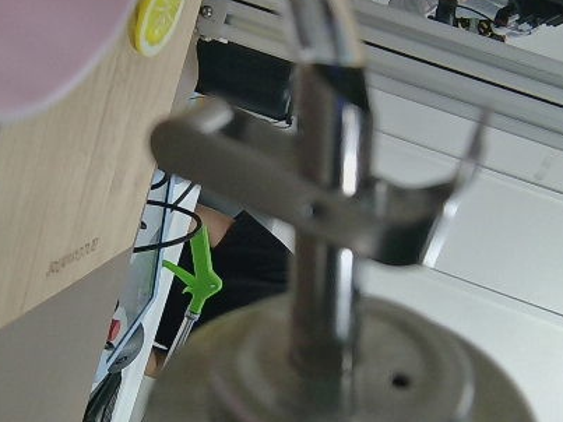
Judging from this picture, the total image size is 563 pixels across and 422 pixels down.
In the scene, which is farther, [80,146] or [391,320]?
[80,146]

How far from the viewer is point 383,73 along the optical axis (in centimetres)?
51.9

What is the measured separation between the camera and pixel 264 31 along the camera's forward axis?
0.527 meters

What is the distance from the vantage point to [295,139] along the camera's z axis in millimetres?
147

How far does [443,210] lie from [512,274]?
2.444 metres

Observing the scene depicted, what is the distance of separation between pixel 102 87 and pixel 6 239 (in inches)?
4.11

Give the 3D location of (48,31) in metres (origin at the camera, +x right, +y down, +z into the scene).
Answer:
(-0.033, -0.025, 0.091)

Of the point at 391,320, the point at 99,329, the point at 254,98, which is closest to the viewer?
the point at 391,320

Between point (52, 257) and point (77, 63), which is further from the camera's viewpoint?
point (52, 257)

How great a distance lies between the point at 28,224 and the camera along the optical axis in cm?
33.2

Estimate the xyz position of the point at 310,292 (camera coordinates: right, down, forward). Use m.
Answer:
(0.007, 0.020, 0.156)

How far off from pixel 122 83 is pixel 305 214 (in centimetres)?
27.8

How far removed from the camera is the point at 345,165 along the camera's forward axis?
0.140 m

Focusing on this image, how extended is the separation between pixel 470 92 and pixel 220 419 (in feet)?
1.367

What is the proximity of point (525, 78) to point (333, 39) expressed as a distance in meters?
0.413

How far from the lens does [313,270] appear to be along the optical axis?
15.3 centimetres

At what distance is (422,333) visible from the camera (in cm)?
18.2

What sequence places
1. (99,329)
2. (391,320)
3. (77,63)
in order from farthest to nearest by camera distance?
(99,329) > (391,320) > (77,63)

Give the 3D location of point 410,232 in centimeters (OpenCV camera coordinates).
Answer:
(2.8, 0.5, 14.3)

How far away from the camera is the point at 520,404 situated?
0.174 m

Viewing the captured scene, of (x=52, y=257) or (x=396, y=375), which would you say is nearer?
(x=396, y=375)

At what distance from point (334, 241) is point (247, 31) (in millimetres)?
417

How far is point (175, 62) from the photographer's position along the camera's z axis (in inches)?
18.72
